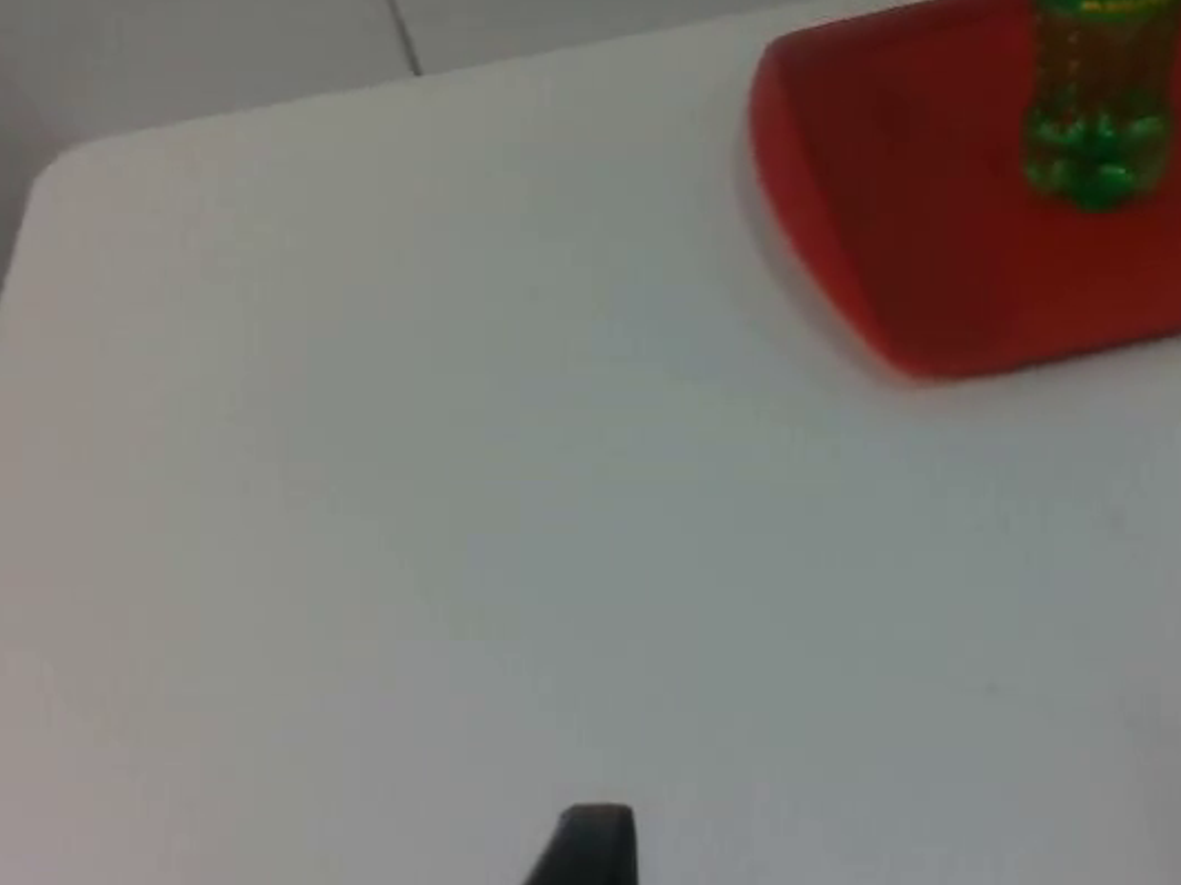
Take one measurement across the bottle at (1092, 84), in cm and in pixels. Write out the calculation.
Actual size ≈ 5.3 cm
Edge pixels: (1037, 82), (1168, 88)
Size in the image = √((1168 - 1037)² + (88 - 82)²) = 131 px
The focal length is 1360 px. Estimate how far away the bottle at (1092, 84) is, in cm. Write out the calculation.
Depth = focal length × actual size / size in the image = 1360 × 5.3 / 131 = 55.0 cm
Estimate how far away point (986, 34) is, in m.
0.69
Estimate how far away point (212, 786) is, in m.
0.47
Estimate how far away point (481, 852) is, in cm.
44.1
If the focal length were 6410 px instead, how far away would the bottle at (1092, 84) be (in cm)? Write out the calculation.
Depth = focal length × actual size / size in the image = 6410 × 5.3 / 131 = 259.3 cm
